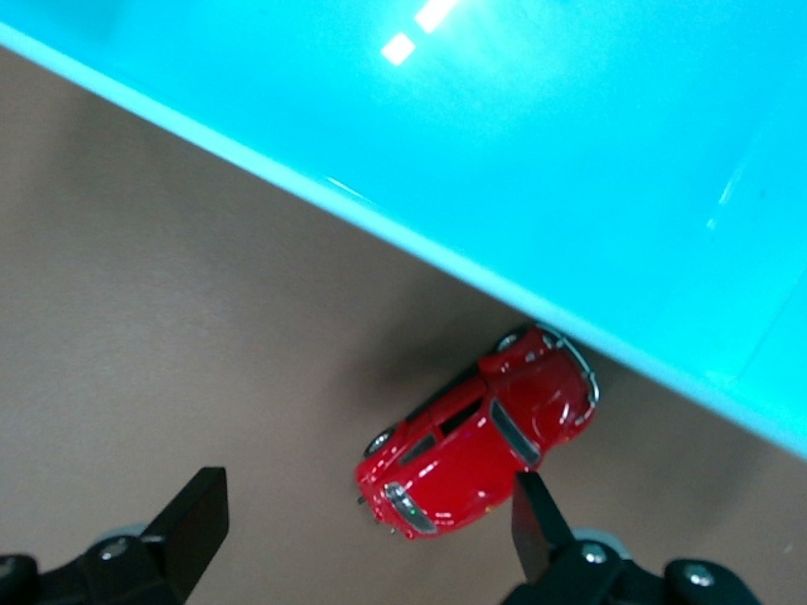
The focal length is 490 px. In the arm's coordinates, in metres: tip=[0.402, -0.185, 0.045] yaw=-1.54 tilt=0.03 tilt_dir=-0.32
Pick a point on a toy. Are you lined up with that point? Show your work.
Toy: at (435, 472)
Spot straight below the gripper: (380, 423)
Offset right in the image ≈ 0.023 m
Offset up in the image ≈ -0.010 m
Image right, in the arm's axes = (cos(yaw), sin(yaw)) = (cos(-1.54), sin(-1.54)) = (0.031, -1.000)
Image up, in the arm's axes = (-sin(yaw), cos(yaw)) = (1.000, 0.031)
Move = offset right × image right + offset up × image up = 0.023 × (0.031, -1.000) + (-0.010) × (1.000, 0.031) = (-0.009, -0.023) m
New position = tip + move = (0.402, -0.185) + (-0.009, -0.023) = (0.393, -0.208) m
Distance to move = √((-0.009)² + (-0.023)²) = 0.025 m
Lined up (within 0.02 m)? 0.025 ≥ 0.02, so no
